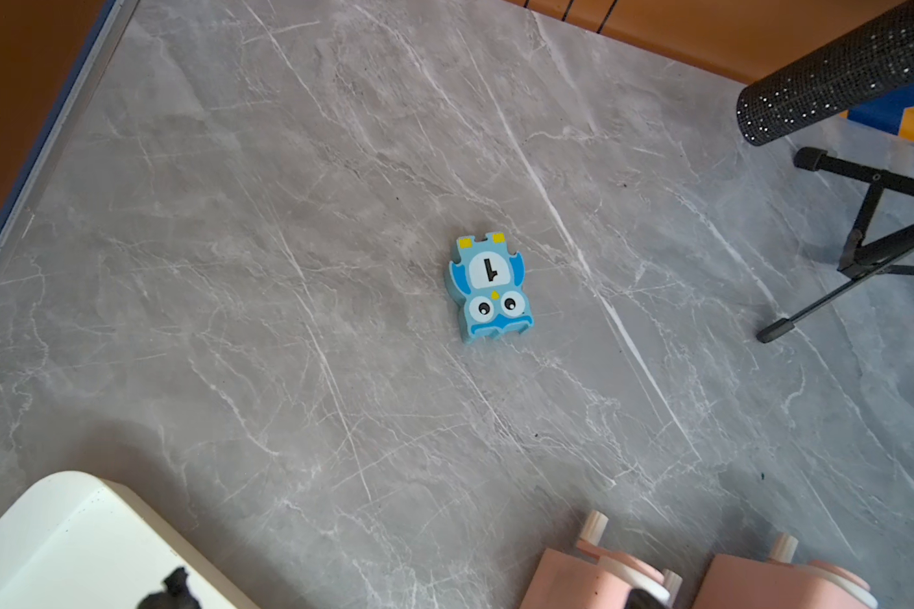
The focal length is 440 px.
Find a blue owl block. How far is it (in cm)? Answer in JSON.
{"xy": [484, 272], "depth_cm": 30.5}
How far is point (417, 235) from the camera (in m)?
0.33
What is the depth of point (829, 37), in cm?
37.0
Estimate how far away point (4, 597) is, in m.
0.25
